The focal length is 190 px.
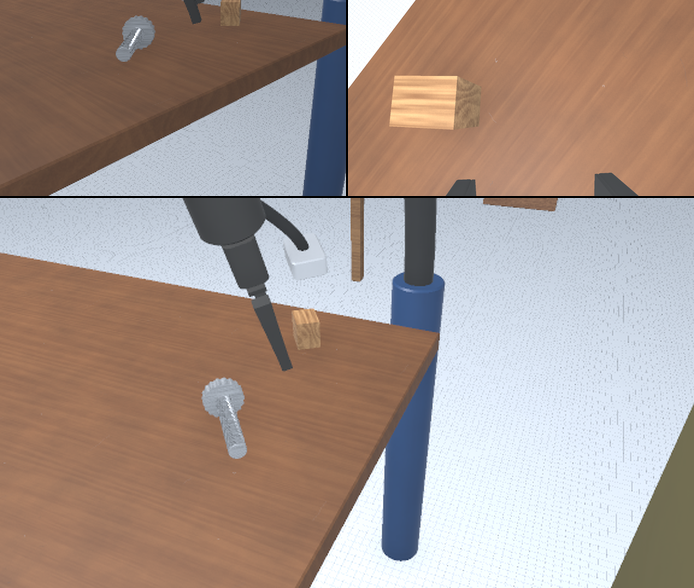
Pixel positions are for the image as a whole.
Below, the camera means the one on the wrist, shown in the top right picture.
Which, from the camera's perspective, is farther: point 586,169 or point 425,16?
point 425,16

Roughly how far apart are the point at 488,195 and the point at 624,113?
0.120 metres

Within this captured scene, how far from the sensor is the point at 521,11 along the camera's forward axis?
15.6cm

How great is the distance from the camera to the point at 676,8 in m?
0.138

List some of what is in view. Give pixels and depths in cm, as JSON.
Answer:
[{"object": "block", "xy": [434, 102], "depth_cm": 11.5}]

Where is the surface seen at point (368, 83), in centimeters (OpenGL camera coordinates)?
(-14.1, 1.4, -17.3)

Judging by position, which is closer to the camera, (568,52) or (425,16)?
(568,52)

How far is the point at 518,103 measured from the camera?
149mm

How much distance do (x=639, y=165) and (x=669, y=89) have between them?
0.058 m

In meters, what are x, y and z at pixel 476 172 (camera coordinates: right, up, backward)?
(-0.035, -0.059, -0.148)

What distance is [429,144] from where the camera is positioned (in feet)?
0.515

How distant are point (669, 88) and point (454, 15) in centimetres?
18.1

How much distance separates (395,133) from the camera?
0.534 feet

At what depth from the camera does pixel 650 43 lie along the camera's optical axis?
13.8cm

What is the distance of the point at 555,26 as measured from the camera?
0.494 feet

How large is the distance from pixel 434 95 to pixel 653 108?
150mm

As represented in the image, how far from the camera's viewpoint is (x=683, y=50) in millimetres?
134
